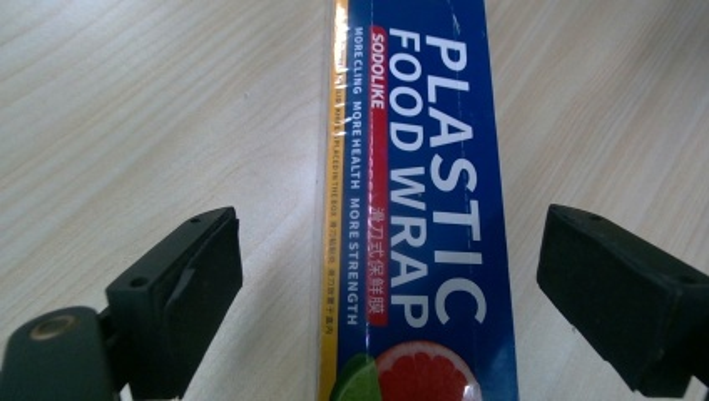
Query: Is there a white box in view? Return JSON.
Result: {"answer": false}
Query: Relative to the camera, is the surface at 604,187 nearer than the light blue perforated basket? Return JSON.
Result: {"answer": null}
